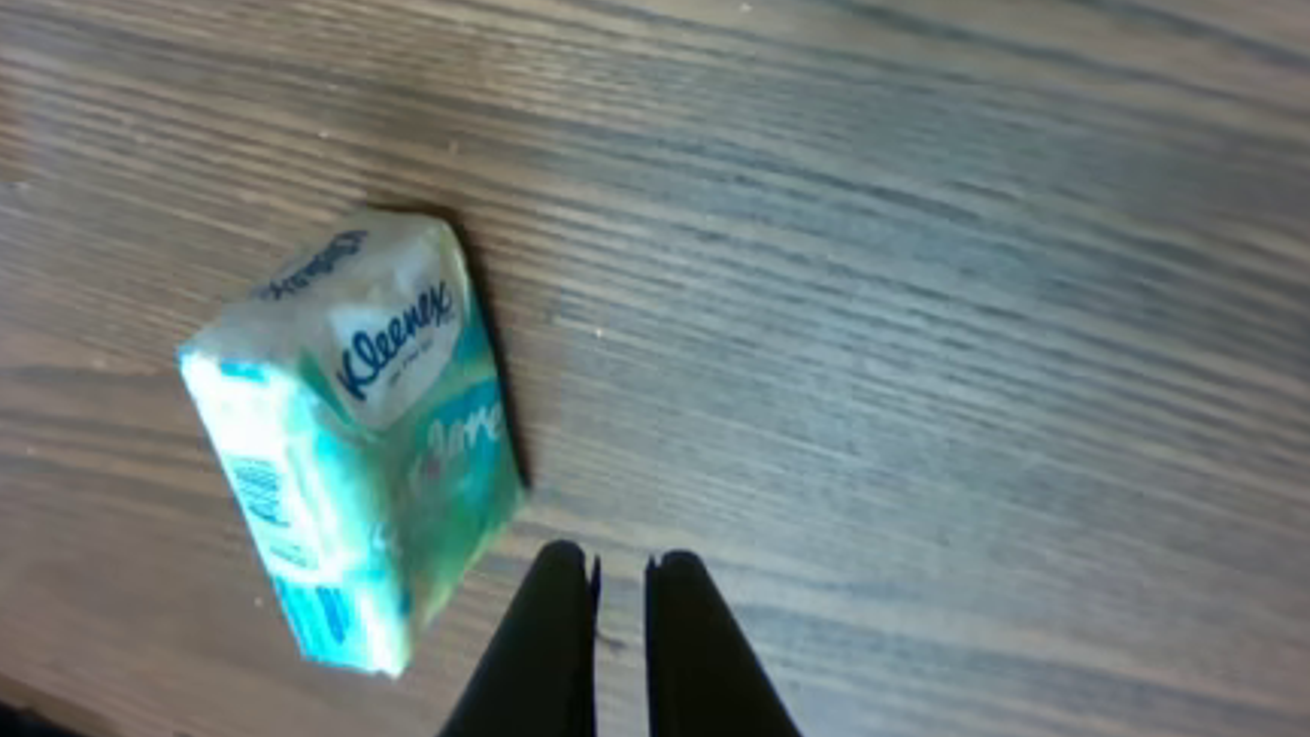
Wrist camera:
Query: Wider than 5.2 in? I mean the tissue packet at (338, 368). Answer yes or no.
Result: No
